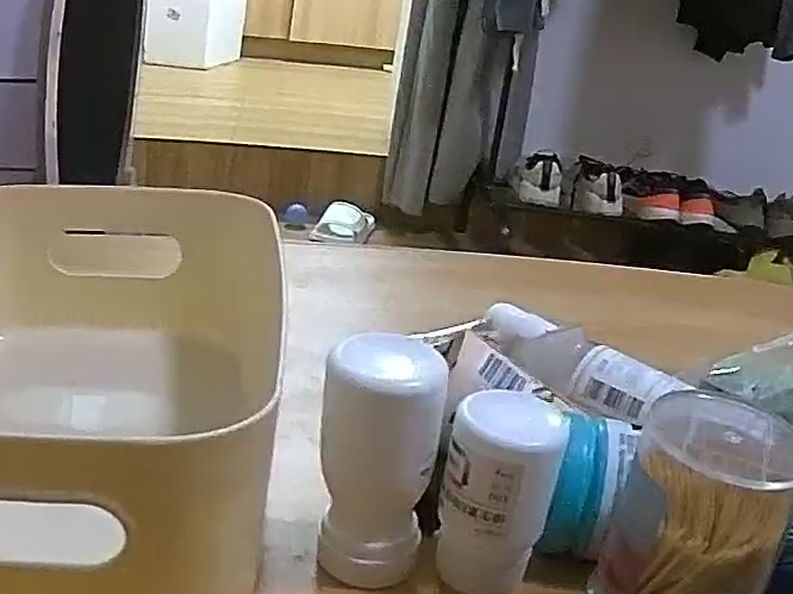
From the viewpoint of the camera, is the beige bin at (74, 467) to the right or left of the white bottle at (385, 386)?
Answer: left
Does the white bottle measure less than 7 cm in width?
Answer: yes
